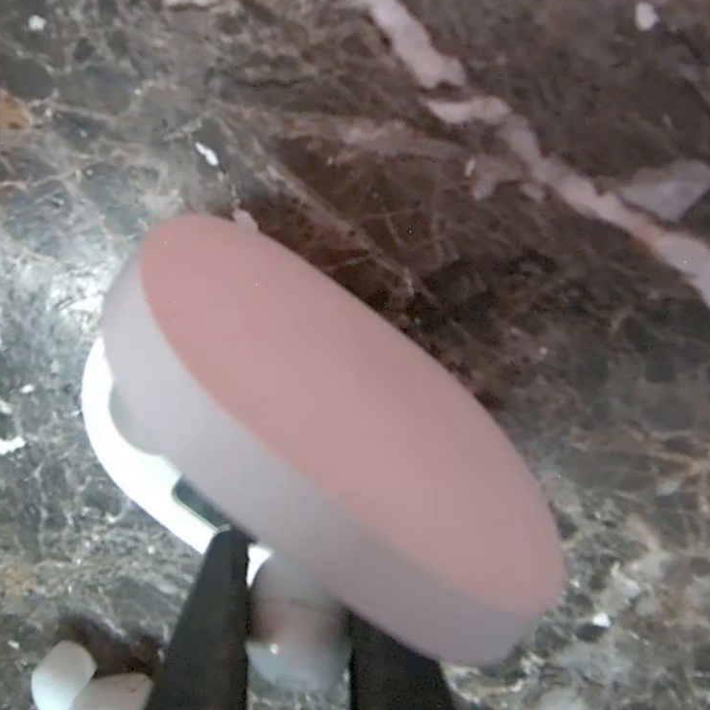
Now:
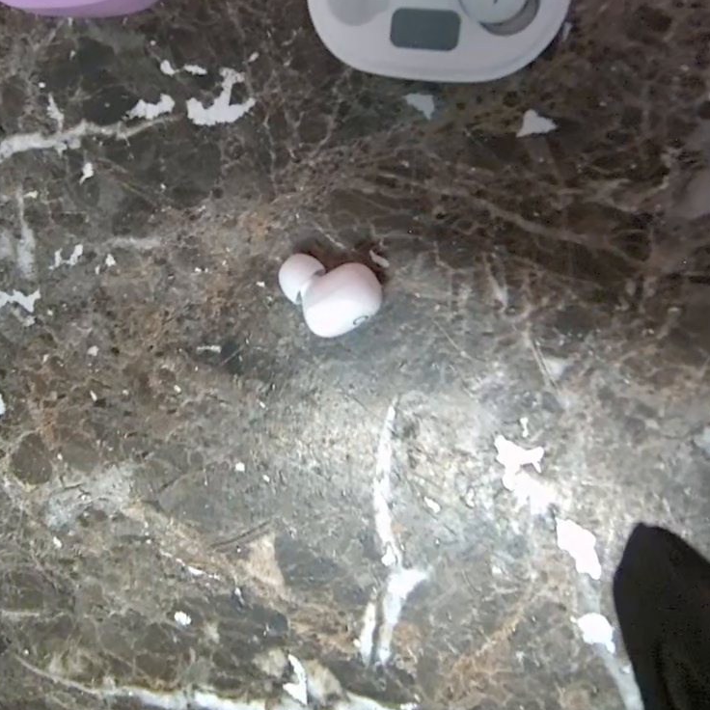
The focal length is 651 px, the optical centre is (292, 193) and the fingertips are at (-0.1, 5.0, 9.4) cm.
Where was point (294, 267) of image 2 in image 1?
[58, 667]
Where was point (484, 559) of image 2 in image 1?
out of view
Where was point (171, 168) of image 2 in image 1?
out of view
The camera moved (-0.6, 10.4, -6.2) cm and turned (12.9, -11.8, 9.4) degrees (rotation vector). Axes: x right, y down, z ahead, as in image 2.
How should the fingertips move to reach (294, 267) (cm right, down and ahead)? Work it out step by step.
In image 1: (58, 667)
Lens distortion: small
With the camera's turn undone = (58, 667) rotated by (-12.9, 11.8, -9.4) degrees = (272, 939)
Disparity in y = 939 - 267 = 672 px
Pixels from centre = 939 - 193 = 746 px
Depth = (focal length * move down - pixels from centre * move ahead) / disparity = (651 * 10.4 - 746 * (-6.2)) / 672 = (6770.4 - (-4625.2)) / 672 = 11395.6 / 672 = 17.0 cm
Right of the camera = (x - centre x) * depth / focal length = (294 - 292) * 17.0 / 651 = 0.1 cm
Down from the camera = (y - centre y) * depth / focal length = (267 - 193) * 17.0 / 651 = 1.9 cm
From the fingertips = (right, down, depth) - fingertips = (0.1, 1.9, 17.0) - (-0.1, 5.0, 9.4) = (0.2, -3.1, 7.6) cm
Would the fingertips close on that exact spot? no
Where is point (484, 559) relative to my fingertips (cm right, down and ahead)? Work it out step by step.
In image 1: out of view, so can't triangulate
Depth by eye ~ 17.1 cm
Right of the camera ~ 5.1 cm
Down from the camera ~ 9.0 cm
From the fingertips = (right, down, depth) - fingertips = (5.1, 9.0, 17.1) - (-0.1, 5.0, 9.4) = (5.2, 4.0, 7.7) cm
Would the fingertips close on that exact spot? no
